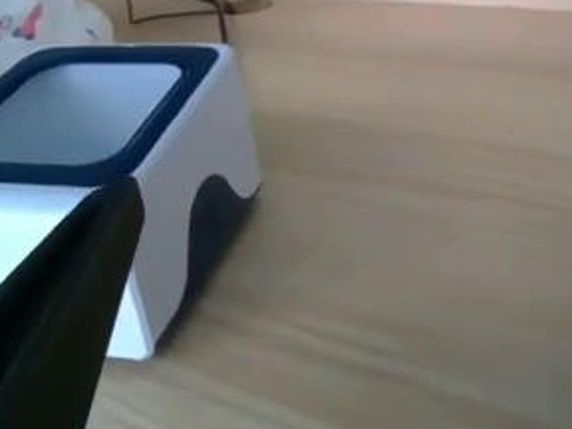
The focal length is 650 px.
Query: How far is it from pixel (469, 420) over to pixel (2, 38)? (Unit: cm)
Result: approximately 31.5cm
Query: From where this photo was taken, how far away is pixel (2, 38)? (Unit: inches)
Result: approximately 14.5in
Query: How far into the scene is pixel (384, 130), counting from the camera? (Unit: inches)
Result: approximately 13.7in
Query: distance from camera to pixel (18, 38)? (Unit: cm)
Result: approximately 37.7cm
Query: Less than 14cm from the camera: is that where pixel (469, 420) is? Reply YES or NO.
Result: NO
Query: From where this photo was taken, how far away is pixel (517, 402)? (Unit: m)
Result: approximately 0.187m
